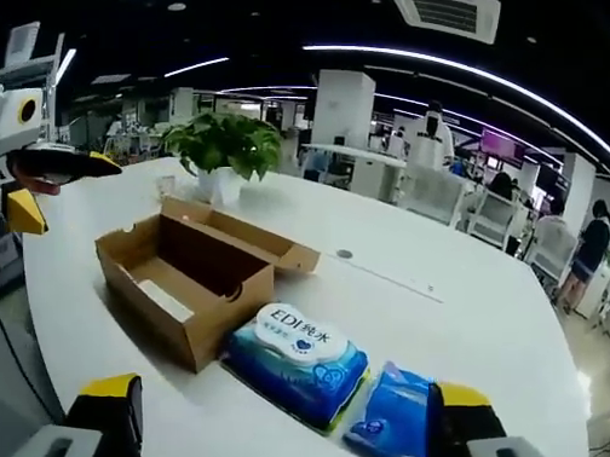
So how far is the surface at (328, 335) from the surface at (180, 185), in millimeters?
955 mm

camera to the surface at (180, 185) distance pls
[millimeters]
981 mm

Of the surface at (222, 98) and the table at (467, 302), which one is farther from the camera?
the surface at (222, 98)

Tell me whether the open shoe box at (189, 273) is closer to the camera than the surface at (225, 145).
yes

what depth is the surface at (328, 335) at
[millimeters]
259 mm

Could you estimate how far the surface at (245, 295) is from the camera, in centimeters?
29.4 cm

